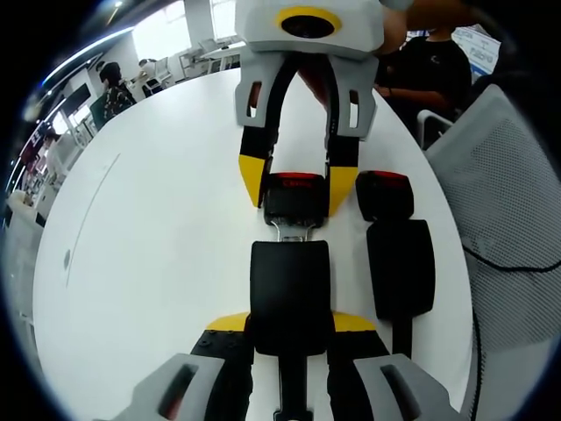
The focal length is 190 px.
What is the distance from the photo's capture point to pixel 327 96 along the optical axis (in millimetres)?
121

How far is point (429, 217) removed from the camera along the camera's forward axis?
160 mm

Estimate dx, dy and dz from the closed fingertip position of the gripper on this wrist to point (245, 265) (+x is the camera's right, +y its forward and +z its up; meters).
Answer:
(-0.039, 0.028, 0.025)

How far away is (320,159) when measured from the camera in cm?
19.8

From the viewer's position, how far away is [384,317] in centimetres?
10.7

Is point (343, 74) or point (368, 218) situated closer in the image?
point (343, 74)

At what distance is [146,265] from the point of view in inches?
5.57

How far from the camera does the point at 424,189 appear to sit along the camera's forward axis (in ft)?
0.583

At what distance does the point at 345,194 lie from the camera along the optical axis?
14.1 centimetres

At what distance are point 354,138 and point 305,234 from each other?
8.4 centimetres

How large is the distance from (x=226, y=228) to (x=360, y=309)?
13.1cm

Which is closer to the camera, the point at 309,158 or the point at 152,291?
the point at 152,291

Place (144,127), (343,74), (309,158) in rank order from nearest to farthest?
(343,74), (309,158), (144,127)

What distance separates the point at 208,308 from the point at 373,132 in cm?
29.2

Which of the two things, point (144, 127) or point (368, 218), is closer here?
point (368, 218)

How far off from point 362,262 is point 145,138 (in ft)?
1.395

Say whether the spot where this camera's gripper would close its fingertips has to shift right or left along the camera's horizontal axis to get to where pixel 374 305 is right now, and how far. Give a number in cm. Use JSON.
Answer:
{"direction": "right", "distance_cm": 6.3}

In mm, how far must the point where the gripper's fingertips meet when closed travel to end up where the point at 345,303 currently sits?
40

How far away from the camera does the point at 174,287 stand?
5.24 inches

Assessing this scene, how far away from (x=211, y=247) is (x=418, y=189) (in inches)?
9.05

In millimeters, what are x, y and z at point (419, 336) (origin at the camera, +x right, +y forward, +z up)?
(110, 107, -95)

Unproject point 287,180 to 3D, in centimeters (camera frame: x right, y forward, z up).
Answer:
(-0.2, 14.9, 3.6)

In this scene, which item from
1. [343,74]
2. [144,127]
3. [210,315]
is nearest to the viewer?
[343,74]

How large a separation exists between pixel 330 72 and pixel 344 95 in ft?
0.067

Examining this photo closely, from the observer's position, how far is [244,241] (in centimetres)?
15.3

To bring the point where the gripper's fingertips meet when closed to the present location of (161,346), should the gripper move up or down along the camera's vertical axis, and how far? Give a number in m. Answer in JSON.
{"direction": "down", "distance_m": 0.048}

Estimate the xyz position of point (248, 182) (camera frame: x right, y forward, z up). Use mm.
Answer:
(-33, 144, 33)
